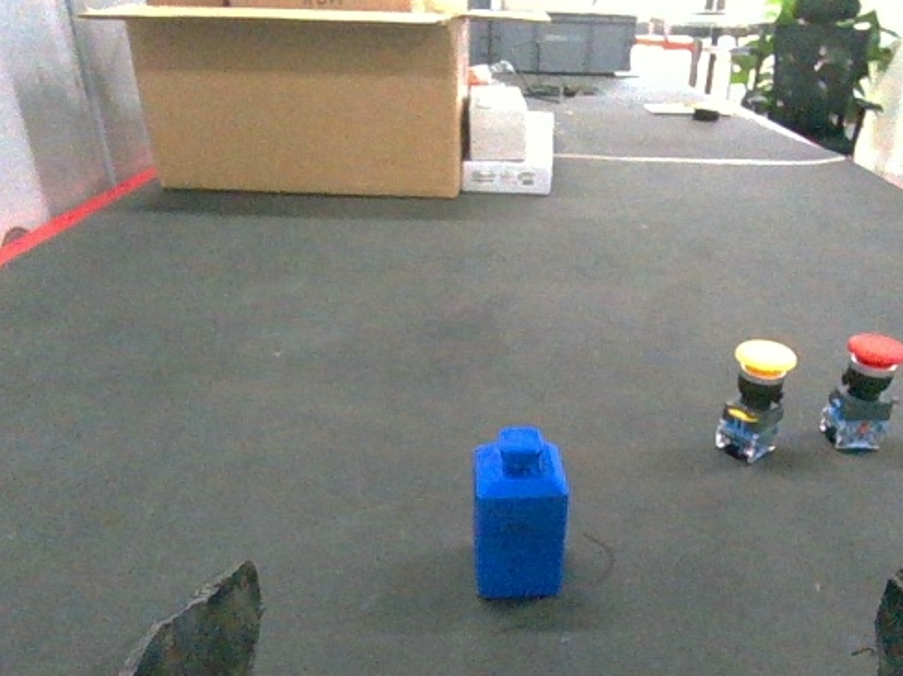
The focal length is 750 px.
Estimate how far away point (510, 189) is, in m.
1.172
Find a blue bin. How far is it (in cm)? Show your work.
Position in the image: (521, 489)
Edges: (475, 512), (568, 512)
Span in the image = 568 - 475 = 93 px
Physical span ≈ 4.6 cm
Distance = focal length * physical span / span in the image = 750 * 4.6 / 93 = 37.1 cm
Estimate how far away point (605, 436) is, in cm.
55.1
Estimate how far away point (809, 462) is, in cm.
52.4
